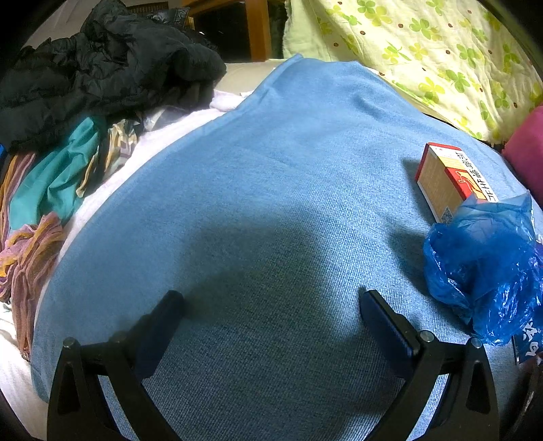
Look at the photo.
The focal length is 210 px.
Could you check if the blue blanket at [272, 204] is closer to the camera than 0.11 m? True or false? False.
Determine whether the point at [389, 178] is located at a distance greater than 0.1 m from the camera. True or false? True.
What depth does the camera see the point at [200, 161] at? 0.206 m.
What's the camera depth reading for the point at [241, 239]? 0.136 m.
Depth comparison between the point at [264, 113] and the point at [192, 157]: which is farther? The point at [264, 113].
